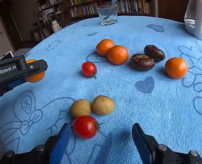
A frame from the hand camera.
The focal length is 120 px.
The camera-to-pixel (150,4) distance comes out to one hundred twenty-four centimetres.
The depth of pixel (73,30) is forty-one centimetres.
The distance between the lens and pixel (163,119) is twelve centimetres.
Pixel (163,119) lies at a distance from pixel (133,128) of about five centimetres.
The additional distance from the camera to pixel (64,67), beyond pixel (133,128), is thirteen centimetres.
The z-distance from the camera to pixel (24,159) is six centimetres.
